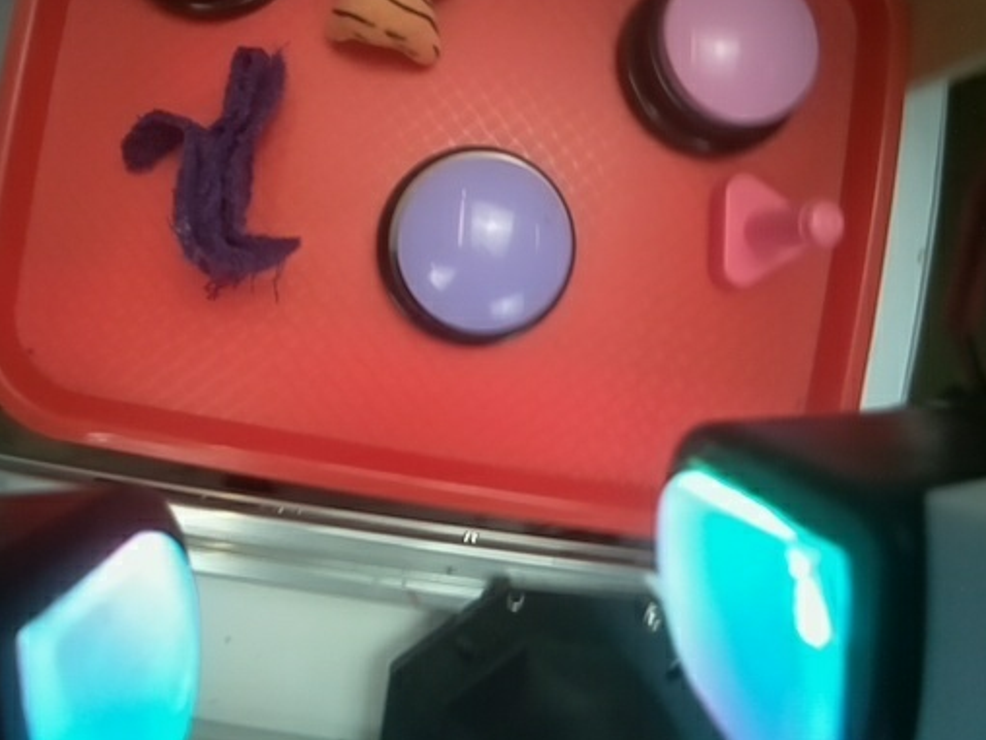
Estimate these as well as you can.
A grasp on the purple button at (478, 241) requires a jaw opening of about 77 mm.
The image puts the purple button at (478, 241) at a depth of 258 mm.
